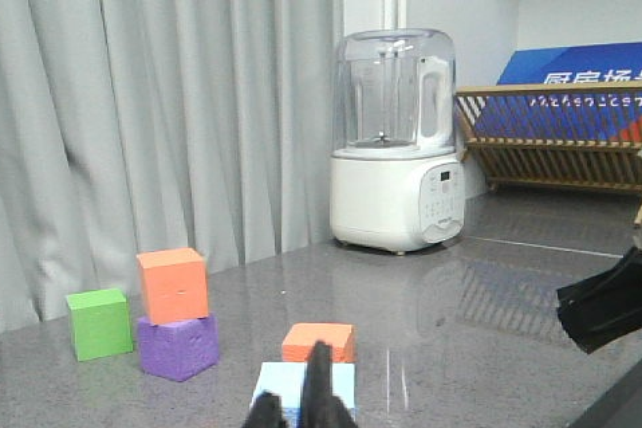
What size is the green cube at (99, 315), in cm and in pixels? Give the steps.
Physical size ≈ 7.4 cm
Endpoints: (96, 291), (104, 355)
Apparent size = √((104 - 96)² + (355 - 291)²) = 64 px
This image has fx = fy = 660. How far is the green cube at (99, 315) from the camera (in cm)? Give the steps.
Depth = focal length · physical size / apparent size = 660 · 7.4 / 64 = 76.3 cm
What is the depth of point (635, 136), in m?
1.413
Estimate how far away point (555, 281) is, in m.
0.968
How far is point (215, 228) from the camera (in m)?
1.055
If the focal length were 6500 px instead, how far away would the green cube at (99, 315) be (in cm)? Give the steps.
Depth = focal length · physical size / apparent size = 6500 · 7.4 / 64 = 751.6 cm
